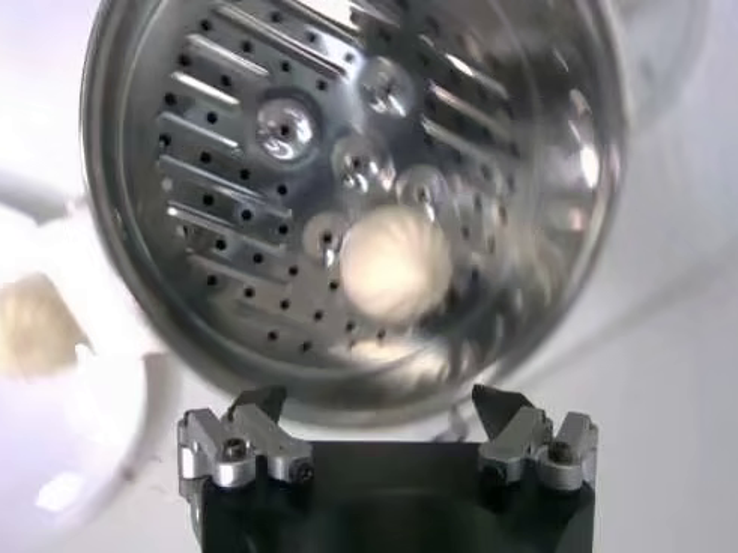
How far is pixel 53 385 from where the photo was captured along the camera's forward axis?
416 mm

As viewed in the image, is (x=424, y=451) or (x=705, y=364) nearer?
(x=424, y=451)

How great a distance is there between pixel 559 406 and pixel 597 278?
20.3cm

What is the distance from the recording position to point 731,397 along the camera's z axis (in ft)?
1.458

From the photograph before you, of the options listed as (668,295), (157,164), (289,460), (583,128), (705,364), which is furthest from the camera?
(668,295)

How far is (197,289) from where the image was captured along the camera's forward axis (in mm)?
314

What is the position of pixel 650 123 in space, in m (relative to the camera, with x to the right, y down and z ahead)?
(0.348, -0.189, 0.614)

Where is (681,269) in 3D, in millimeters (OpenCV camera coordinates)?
(366, -8, 582)

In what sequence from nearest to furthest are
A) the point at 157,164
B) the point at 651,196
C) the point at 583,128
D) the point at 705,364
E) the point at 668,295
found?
the point at 157,164 → the point at 583,128 → the point at 705,364 → the point at 668,295 → the point at 651,196

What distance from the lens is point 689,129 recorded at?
0.640 meters

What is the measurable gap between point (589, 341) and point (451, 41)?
14.66 inches

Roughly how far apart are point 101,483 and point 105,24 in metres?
0.394

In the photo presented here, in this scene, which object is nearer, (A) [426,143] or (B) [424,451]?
(B) [424,451]

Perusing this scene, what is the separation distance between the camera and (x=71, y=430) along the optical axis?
0.427 metres

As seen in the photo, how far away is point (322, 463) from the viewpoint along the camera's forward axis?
0.508 ft

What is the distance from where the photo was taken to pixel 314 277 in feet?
1.121

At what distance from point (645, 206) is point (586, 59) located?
38.1 centimetres

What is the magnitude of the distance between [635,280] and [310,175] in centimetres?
46.7

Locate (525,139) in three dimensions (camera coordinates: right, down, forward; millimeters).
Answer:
(116, -103, 370)

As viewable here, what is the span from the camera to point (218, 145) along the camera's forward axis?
0.309 meters

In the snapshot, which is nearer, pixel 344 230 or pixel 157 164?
pixel 157 164

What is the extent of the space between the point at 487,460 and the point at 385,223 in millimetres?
197

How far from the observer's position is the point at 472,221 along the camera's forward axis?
376 millimetres
